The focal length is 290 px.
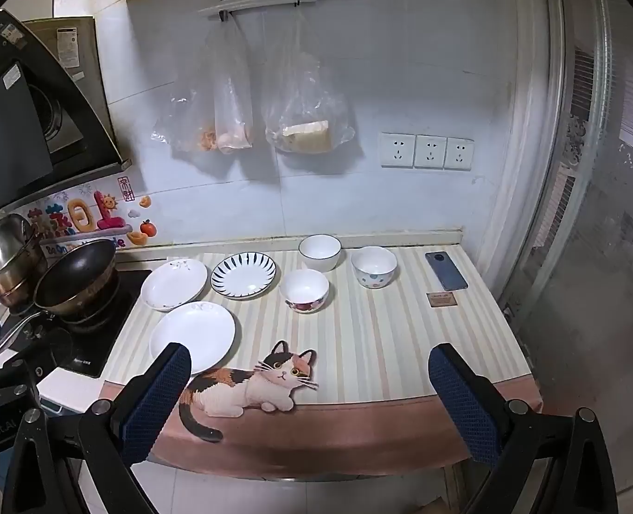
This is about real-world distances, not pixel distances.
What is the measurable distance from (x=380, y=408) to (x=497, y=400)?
0.460 m

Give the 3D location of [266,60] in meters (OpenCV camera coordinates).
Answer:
(-0.106, -0.431, 0.515)

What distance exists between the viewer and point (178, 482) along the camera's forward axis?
85.6 cm

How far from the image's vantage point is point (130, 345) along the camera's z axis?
22.76 inches

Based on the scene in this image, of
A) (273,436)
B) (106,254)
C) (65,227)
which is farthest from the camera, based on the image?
(65,227)

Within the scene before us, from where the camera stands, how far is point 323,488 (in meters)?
0.872

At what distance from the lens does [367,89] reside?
1.902 feet

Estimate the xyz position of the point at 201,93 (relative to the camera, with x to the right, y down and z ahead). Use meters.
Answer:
(-0.241, -0.348, 0.503)

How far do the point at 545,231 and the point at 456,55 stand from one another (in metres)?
0.492

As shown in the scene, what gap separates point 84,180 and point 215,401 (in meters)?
0.673

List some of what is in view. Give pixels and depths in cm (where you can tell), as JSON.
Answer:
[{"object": "flower-patterned bowl", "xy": [305, 290], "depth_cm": 70.9}, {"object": "small brown card", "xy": [443, 299], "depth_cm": 66.4}, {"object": "worktop", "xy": [381, 347], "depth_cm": 57.2}, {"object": "blue-rimmed bowl", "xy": [320, 252], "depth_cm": 78.8}, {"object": "dotted bowl", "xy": [374, 267]}, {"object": "phone", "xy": [446, 270], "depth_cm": 74.0}]

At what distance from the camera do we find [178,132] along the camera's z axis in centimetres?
55.7

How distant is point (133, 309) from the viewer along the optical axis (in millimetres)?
675

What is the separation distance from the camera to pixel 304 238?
79.3cm

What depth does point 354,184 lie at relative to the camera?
740 millimetres

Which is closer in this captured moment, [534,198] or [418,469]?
[418,469]

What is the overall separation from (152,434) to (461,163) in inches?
32.65

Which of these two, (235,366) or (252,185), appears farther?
(252,185)
